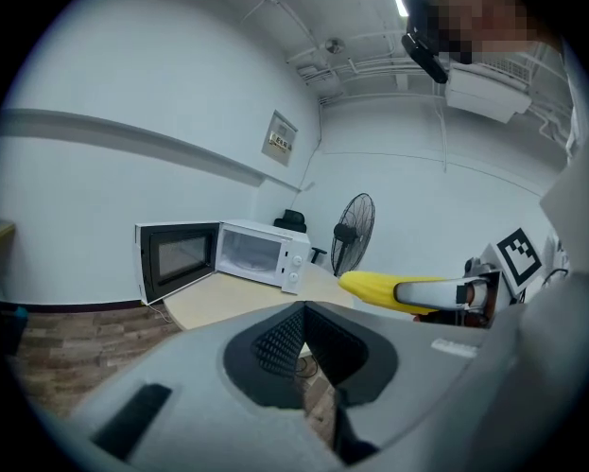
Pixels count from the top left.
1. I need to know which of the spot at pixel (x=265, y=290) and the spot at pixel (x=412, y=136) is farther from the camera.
the spot at pixel (x=412, y=136)
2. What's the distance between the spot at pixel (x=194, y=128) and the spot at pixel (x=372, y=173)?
roughly 184.4 cm
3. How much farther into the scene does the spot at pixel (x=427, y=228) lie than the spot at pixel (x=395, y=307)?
roughly 100.8 cm
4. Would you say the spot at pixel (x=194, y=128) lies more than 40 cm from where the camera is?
yes
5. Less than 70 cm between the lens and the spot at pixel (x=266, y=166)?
no
